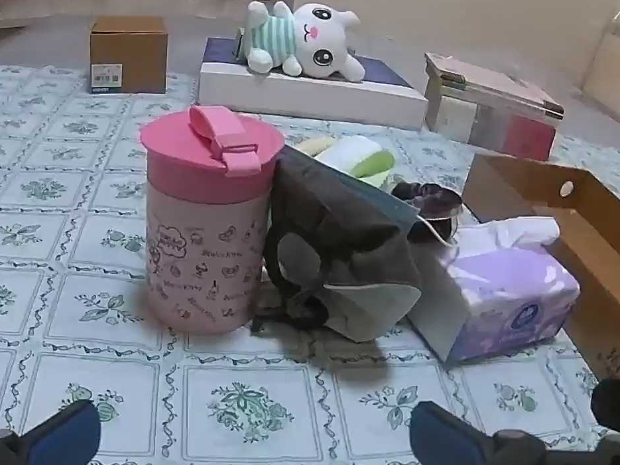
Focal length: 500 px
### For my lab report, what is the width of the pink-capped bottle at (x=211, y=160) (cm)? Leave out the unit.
7.8

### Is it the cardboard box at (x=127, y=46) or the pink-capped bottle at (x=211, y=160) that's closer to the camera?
pink-capped bottle

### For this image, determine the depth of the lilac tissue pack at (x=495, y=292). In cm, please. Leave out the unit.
31.6

